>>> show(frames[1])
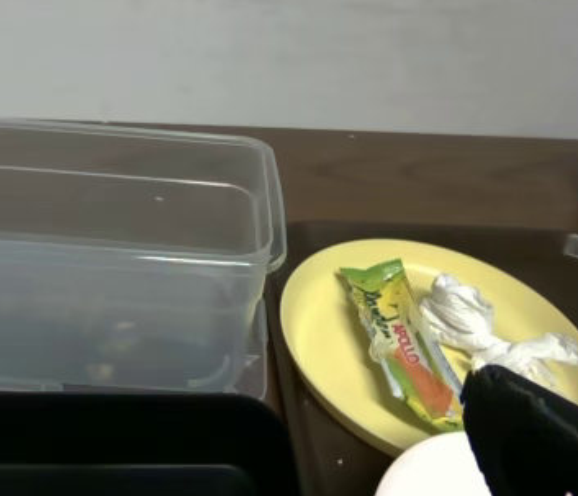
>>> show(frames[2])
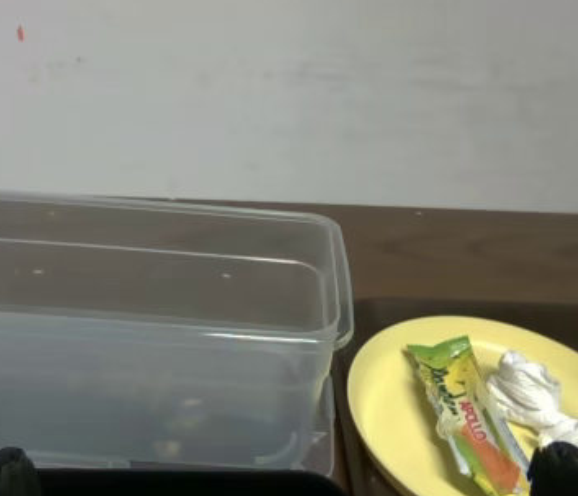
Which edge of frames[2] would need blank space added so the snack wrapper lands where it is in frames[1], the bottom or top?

bottom

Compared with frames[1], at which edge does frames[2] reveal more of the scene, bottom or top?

top

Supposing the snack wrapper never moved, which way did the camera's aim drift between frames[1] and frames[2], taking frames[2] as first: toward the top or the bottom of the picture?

the bottom

